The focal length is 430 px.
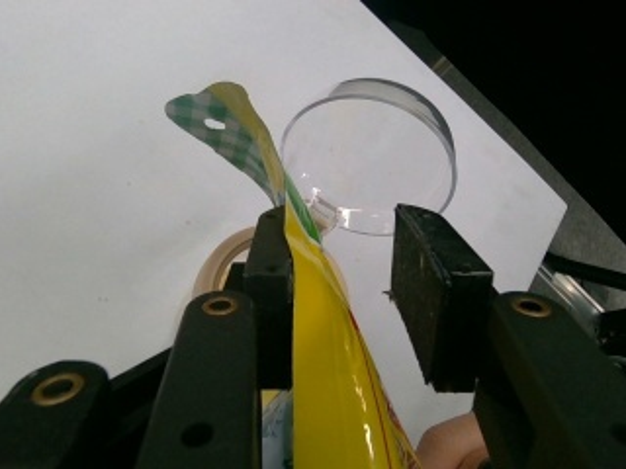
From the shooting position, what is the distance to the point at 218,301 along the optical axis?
0.247 ft

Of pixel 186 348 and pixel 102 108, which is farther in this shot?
pixel 102 108

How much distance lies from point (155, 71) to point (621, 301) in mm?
1542

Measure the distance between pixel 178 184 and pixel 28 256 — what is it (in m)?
0.10

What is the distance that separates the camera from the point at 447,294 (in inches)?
3.05

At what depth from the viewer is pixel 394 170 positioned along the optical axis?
19.1 centimetres

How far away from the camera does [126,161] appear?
0.976ft

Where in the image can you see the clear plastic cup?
(370, 155)

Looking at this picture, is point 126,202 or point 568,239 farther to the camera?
point 568,239

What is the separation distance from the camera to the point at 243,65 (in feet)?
1.20

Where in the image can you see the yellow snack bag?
[321, 360]

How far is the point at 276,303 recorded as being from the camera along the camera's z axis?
0.08m

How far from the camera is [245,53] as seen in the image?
1.211 ft

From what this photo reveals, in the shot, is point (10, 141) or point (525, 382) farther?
point (10, 141)

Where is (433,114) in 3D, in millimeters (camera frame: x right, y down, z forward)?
(48, -48, 171)

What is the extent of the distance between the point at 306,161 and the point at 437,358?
13.3cm

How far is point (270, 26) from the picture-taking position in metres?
0.39

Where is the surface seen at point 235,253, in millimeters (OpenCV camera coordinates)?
(-39, 9, 215)

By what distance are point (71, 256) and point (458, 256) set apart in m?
0.26
